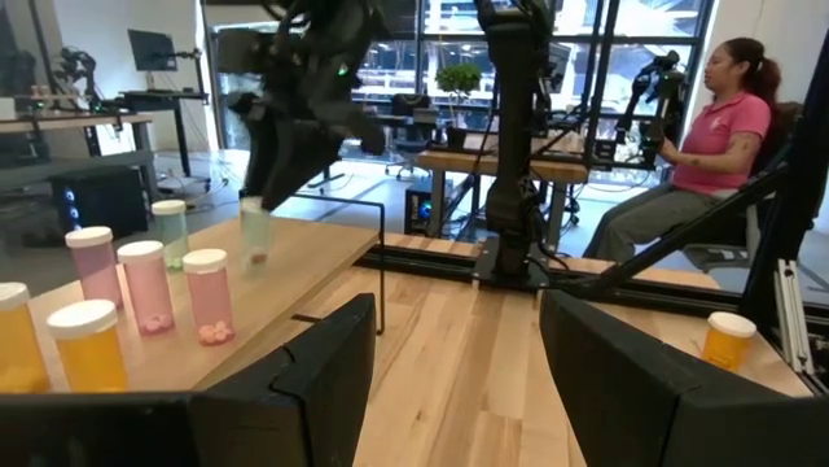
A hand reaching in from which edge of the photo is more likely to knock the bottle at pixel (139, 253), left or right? left
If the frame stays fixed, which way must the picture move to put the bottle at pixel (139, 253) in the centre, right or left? right
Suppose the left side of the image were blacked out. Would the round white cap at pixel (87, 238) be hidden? yes
